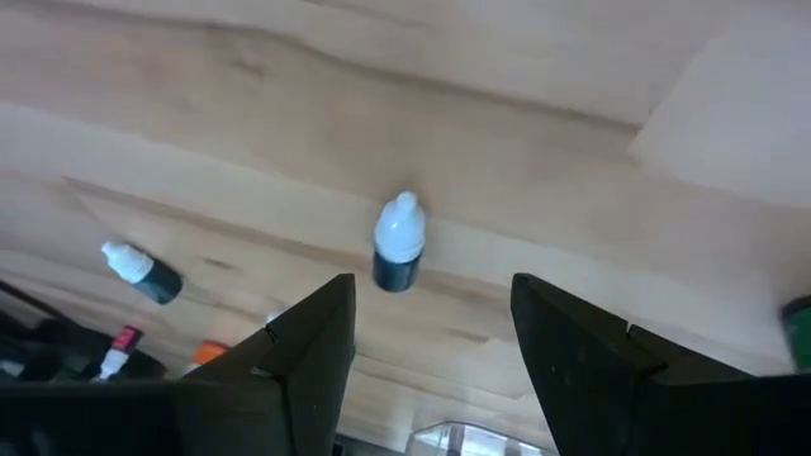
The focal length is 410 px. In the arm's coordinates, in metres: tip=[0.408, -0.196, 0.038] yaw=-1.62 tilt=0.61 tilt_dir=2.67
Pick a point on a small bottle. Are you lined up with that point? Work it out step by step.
Small bottle: at (145, 271)
Where the gripper would land if lowered straight down: (471, 187)
Gap right in the image ≈ -0.173 m
Gap up in the image ≈ -0.106 m
Image right, in the arm's axes = (cos(yaw), sin(yaw)) = (cos(-1.62), sin(-1.62)) = (-0.049, -0.999)
Image up, in the arm's axes = (-sin(yaw), cos(yaw)) = (0.999, -0.049)
Move = gap right × image right + gap up × image up = -0.173 × (-0.049, -0.999) + (-0.106) × (0.999, -0.049) = (-0.097, 0.178) m
New position = tip + move = (0.408, -0.196) + (-0.097, 0.178) = (0.311, -0.018) m
Length of the move = √((-0.097)² + 0.178²) = 0.203 m
Lined up (within 0.02 m)? 0.203 ≥ 0.02, so no
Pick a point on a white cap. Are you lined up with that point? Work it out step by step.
White cap: at (401, 222)
Where the gripper would land if lowered straight down: (471, 187)
Gap right in the image ≈ -0.020 m
Gap up in the image ≈ -0.009 m
Image right, in the arm's axes = (cos(yaw), sin(yaw)) = (cos(-1.62), sin(-1.62)) = (-0.049, -0.999)
Image up, in the arm's axes = (-sin(yaw), cos(yaw)) = (0.999, -0.049)
Move = gap right × image right + gap up × image up = -0.020 × (-0.049, -0.999) + (-0.009) × (0.999, -0.049) = (-0.008, 0.020) m
New position = tip + move = (0.408, -0.196) + (-0.008, 0.020) = (0.400, -0.176) m
Length of the move = √((-0.008)² + 0.020²) = 0.022 m
Lined up (within 0.02 m)? 0.022 ≥ 0.02, so no
